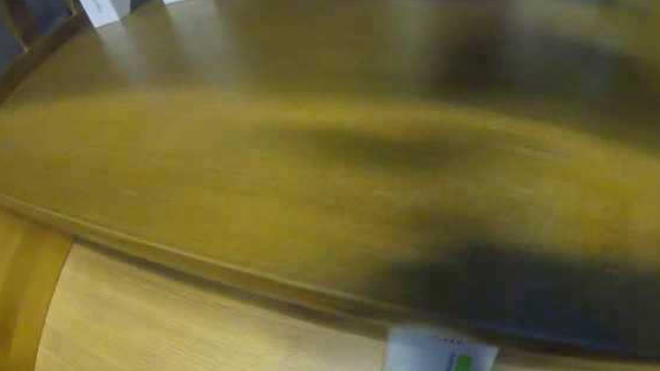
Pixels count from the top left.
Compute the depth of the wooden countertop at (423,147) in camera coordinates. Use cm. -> 8.6 cm.
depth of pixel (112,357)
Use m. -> 0.180 m.
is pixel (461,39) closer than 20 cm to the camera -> Yep.
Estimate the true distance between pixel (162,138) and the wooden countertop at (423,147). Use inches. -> 3.0 in.
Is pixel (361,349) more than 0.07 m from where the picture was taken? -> Yep.
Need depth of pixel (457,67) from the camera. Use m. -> 0.103 m.
